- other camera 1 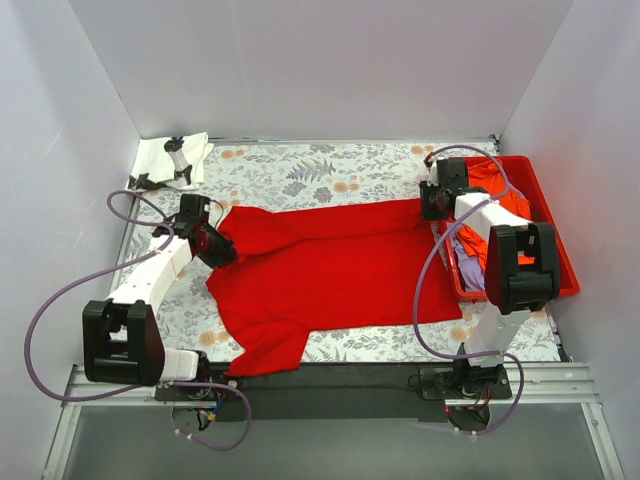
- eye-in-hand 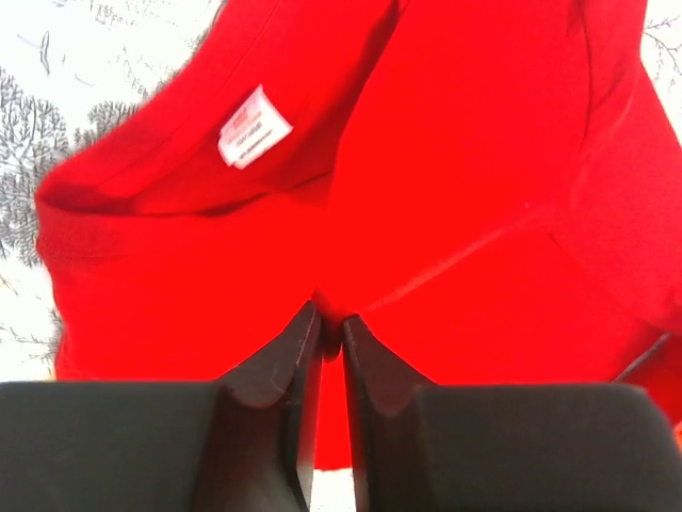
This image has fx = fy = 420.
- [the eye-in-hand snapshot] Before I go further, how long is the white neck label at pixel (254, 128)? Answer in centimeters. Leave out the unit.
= 2.7
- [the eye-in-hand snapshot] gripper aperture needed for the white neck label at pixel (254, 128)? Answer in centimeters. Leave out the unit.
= 1.8
